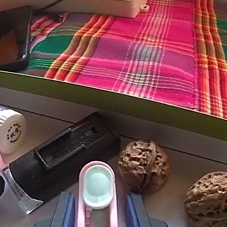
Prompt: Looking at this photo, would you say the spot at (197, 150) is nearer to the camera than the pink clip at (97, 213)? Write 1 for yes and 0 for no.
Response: 0

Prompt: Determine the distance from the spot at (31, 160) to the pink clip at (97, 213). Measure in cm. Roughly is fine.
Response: Roughly 4 centimeters in a straight line.

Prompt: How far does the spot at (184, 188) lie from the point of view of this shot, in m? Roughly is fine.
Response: I'd estimate 0.13 meters.

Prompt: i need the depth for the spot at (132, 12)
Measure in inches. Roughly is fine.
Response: It's about 11 inches away.

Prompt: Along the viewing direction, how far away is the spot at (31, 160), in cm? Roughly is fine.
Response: That's 12 centimeters.

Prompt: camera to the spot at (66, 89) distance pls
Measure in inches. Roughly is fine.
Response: Its depth is about 6 inches.

